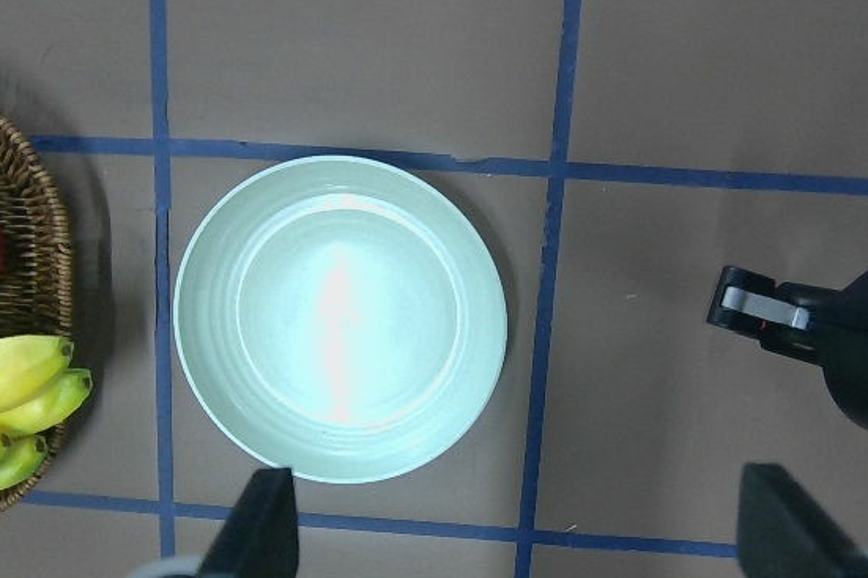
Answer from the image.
- How far is the plate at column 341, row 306 laterally from where the fingertips are in cm? Round it. Leave out the unit. Positive means right.
= -9
